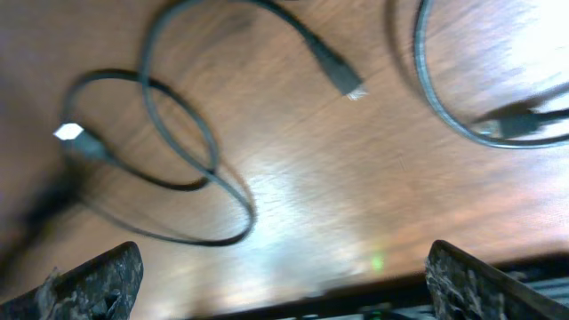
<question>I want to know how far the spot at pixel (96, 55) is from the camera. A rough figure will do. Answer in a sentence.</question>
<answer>The distance between the lens and the spot at pixel (96, 55) is 0.22 m.</answer>
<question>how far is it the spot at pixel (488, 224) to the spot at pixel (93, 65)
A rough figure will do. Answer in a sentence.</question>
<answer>A straight line from the spot at pixel (488, 224) to the spot at pixel (93, 65) would be 0.36 m long.</answer>
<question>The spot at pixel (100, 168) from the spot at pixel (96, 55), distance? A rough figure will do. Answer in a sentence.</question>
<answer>From the spot at pixel (100, 168) to the spot at pixel (96, 55) it is 0.15 m.</answer>
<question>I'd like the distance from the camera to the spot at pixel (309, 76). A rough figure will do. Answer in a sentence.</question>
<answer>From where the picture was taken, the spot at pixel (309, 76) is about 0.20 m away.</answer>
